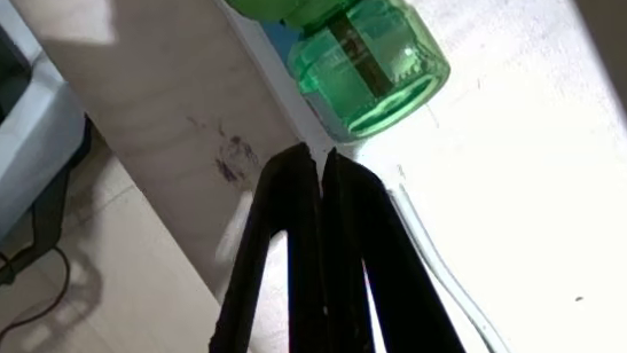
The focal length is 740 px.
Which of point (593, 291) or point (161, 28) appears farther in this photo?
point (593, 291)

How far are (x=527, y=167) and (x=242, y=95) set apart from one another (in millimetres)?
137

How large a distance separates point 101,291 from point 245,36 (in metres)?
0.986

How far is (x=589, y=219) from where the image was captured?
14.33 inches

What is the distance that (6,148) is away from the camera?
0.878 metres

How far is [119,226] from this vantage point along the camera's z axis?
117.4 centimetres

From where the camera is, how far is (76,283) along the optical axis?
1198 millimetres

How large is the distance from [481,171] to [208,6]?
0.479 feet

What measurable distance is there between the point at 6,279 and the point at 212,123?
0.724 m

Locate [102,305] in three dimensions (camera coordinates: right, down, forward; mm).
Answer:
(-359, 218, 1213)

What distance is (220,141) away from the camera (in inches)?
13.06

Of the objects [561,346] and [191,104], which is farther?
[561,346]

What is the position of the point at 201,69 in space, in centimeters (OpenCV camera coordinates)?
(-5.0, -4.7, 32.3)

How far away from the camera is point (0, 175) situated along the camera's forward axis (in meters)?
0.883

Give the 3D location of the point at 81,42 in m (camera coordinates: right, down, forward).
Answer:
(-0.102, -0.058, 0.316)

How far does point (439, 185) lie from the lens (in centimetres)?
34.9

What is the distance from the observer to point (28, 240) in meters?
0.957

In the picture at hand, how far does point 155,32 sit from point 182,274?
927 millimetres

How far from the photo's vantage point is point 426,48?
0.778ft

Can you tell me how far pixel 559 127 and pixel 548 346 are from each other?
11.2 cm
